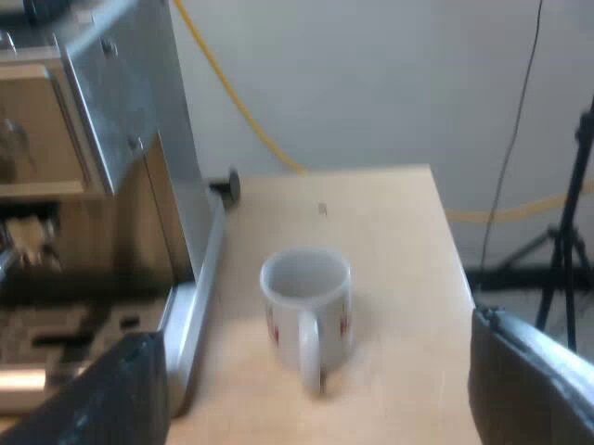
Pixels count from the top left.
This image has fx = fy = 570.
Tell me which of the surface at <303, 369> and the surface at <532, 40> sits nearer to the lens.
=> The surface at <303, 369>, I think.
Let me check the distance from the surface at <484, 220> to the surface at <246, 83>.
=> ~70 cm
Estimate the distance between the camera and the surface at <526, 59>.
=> It's about 123 cm away.
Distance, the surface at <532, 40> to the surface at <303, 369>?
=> Roughly 103 cm in a straight line.
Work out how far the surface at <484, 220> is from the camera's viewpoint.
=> Somewhere near 147 cm.
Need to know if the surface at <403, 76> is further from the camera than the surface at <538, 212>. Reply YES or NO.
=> NO
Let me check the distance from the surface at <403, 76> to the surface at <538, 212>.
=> Roughly 55 cm.
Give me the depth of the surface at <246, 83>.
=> It's about 121 cm away.
